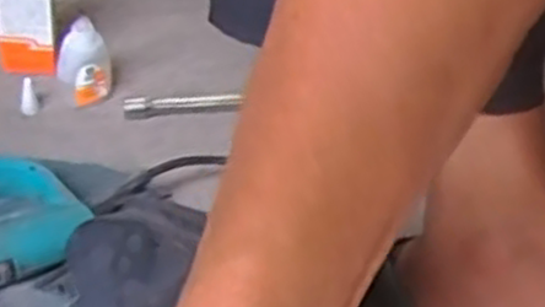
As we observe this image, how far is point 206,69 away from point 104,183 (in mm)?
186

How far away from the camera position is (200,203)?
703mm

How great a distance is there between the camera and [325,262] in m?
0.238

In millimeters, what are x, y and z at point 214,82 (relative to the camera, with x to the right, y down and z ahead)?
(-51, -61, 770)

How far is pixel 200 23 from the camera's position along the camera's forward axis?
2.650 feet

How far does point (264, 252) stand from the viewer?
232 millimetres

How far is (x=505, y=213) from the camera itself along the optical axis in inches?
19.99

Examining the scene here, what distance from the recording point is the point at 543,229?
20.21 inches

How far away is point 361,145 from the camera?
9.66 inches

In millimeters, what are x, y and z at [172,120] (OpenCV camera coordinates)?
(-84, -27, 739)

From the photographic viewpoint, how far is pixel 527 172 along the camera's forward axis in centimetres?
50.1

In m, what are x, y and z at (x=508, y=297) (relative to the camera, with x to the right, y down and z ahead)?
(0.135, 0.083, 0.525)

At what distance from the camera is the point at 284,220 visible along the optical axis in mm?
236
